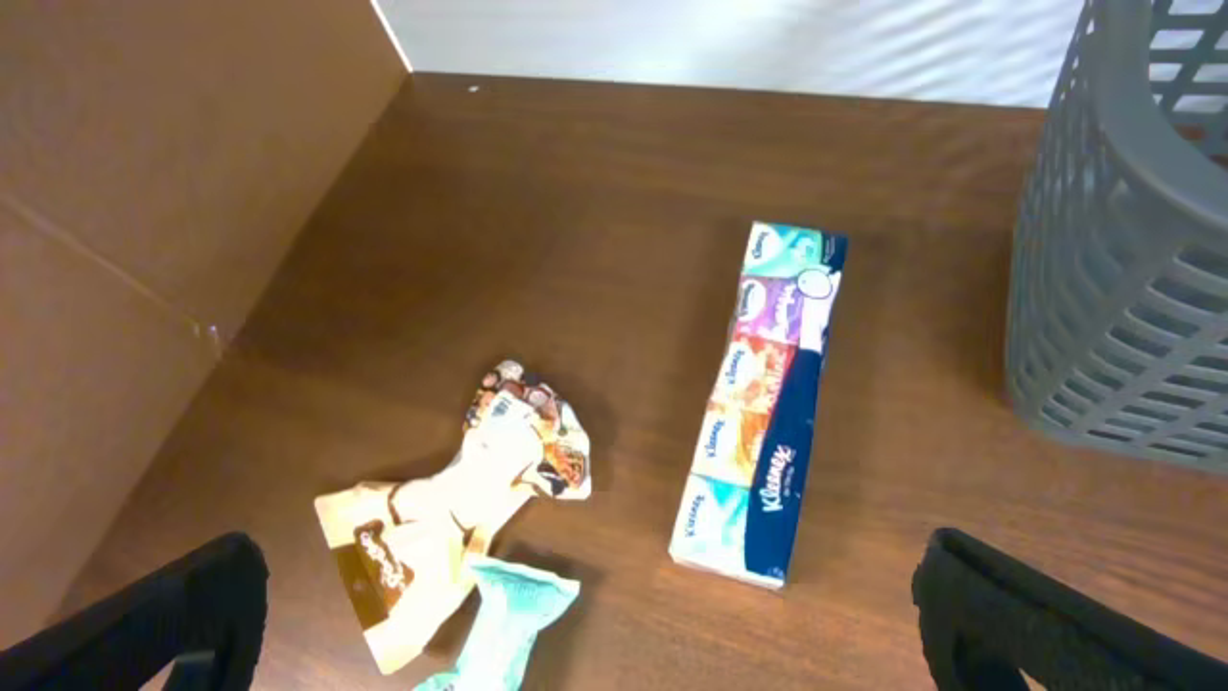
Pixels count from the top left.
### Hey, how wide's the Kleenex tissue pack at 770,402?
Approximately 6.9 centimeters.

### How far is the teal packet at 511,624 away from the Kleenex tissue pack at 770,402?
Roughly 23.3 centimeters in a straight line.

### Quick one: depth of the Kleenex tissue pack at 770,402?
Looks like 42.7 centimeters.

